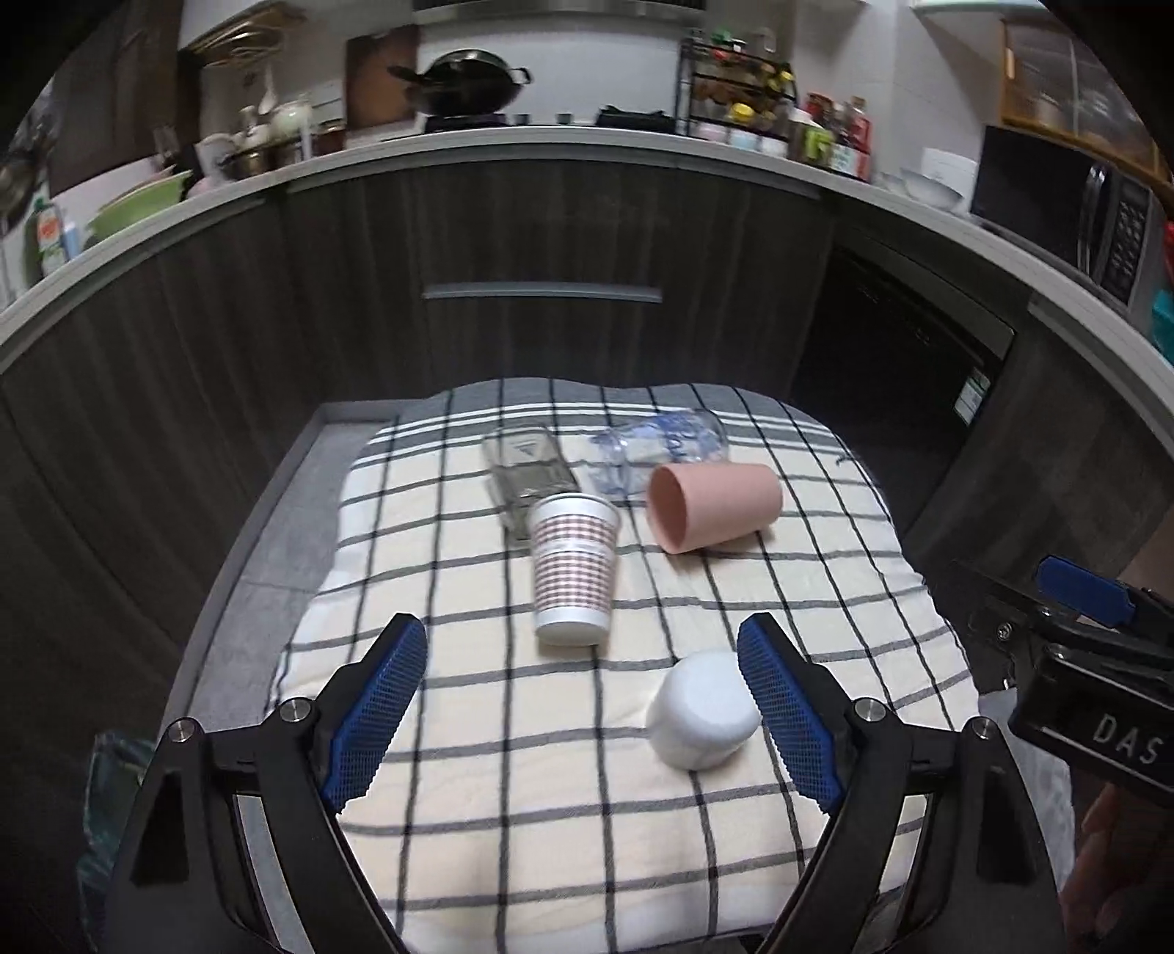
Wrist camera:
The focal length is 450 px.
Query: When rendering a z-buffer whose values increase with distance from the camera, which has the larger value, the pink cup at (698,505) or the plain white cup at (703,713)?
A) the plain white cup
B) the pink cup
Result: B)
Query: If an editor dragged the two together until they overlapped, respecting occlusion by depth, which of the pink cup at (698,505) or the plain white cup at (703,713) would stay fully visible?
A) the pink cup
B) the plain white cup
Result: B)
